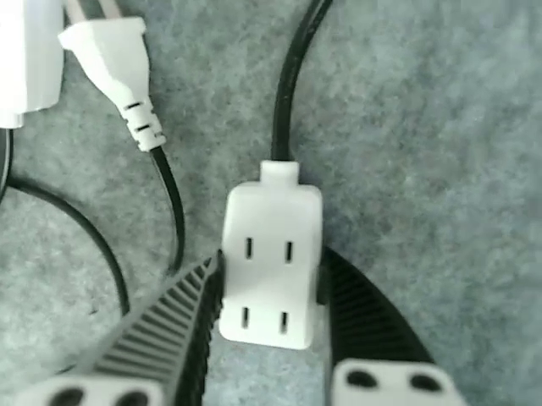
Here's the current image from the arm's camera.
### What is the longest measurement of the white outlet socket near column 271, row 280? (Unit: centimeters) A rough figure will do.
6 cm

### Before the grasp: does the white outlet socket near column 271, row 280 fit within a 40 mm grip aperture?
yep

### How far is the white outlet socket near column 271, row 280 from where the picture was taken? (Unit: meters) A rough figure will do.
0.11 m

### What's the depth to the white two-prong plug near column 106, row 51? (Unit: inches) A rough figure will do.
4 in

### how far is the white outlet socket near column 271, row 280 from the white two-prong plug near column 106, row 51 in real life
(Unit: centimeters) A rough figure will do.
8 cm

